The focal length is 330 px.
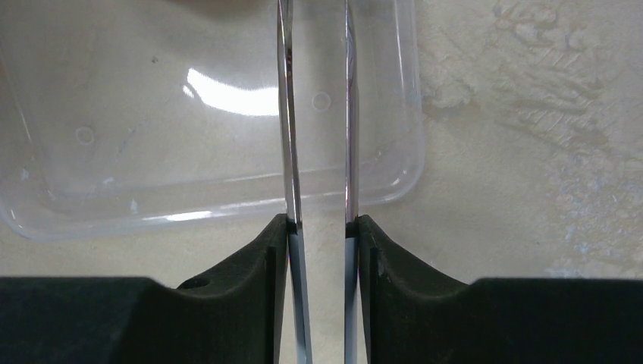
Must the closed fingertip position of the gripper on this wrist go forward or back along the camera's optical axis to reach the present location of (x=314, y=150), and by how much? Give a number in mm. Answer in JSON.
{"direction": "forward", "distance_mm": 41}

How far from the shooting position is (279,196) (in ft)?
0.652

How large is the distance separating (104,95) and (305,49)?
0.121 m

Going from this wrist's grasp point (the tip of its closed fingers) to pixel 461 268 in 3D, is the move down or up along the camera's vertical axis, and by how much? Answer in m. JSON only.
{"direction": "down", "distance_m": 0.036}

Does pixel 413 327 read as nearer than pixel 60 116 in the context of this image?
Yes

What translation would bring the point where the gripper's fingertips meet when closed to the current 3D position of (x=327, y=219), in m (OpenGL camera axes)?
(0.002, -0.004, -0.052)

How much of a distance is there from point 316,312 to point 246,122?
0.428 feet

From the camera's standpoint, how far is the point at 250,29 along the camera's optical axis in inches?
6.93

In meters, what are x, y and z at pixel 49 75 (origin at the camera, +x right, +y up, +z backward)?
(-0.161, 0.064, -0.187)

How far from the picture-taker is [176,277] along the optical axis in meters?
0.216

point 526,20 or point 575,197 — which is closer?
point 526,20

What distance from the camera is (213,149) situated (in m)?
0.193

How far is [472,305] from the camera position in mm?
38

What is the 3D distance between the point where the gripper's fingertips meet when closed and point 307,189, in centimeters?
5.0

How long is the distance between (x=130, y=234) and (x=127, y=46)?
114 millimetres

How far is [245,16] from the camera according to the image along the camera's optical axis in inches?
6.87

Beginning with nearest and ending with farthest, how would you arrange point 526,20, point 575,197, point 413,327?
point 413,327, point 526,20, point 575,197

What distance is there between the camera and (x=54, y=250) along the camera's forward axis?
215 mm

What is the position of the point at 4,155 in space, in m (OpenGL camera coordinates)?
(-0.200, 0.019, -0.200)

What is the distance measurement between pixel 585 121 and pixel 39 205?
33.4 centimetres

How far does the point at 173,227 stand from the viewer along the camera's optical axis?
207 mm

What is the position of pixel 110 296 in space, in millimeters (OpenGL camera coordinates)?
(-22, -11, -33)

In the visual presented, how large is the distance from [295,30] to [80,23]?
0.393 ft

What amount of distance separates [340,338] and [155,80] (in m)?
0.200

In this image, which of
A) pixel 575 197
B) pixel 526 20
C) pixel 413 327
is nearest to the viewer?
pixel 413 327

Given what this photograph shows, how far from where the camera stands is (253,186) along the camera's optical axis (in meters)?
0.198

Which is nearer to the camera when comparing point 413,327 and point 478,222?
point 413,327
